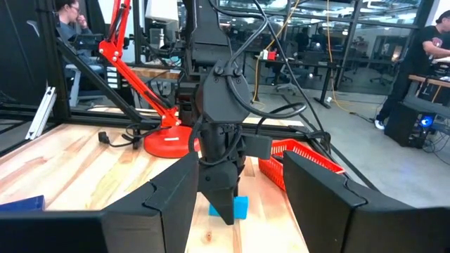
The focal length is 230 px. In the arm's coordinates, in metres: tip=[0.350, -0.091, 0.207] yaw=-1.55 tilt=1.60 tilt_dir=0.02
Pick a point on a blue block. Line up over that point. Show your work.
Blue block: at (241, 199)
Going straight down, the gripper lands: below the image
Offset right in the image ≈ 0.031 m
Offset up in the image ≈ 0.208 m
Image right, in the arm's axes = (cos(yaw), sin(yaw)) = (cos(-1.55), sin(-1.55)) = (0.021, -1.000)
Image up, in the arm's axes = (-sin(yaw), cos(yaw)) = (1.000, 0.021)
Move = offset right × image right + offset up × image up = 0.031 × (0.021, -1.000) + 0.208 × (1.000, 0.021) = (0.209, -0.027) m
Target = tip + move = (0.350, -0.091) + (0.209, -0.027) = (0.559, -0.118) m
Distance to move = √(0.209² + (-0.027)²) = 0.211 m
Lined up to begin with (within 0.02 m)? 0.211 ≥ 0.02, so no
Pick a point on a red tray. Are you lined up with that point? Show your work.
Red tray: at (271, 166)
Going straight down, the gripper lands: below the image
Offset right in the image ≈ 0.101 m
Offset up in the image ≈ 0.321 m
Image right, in the arm's axes = (cos(yaw), sin(yaw)) = (cos(-1.55), sin(-1.55)) = (0.021, -1.000)
Image up, in the arm's axes = (-sin(yaw), cos(yaw)) = (1.000, 0.021)
Move = offset right × image right + offset up × image up = 0.101 × (0.021, -1.000) + 0.321 × (1.000, 0.021) = (0.323, -0.094) m
Target = tip + move = (0.350, -0.091) + (0.323, -0.094) = (0.673, -0.185) m
Distance to move = √(0.323² + (-0.094)²) = 0.336 m
Lined up (within 0.02 m)? 0.336 ≥ 0.02, so no
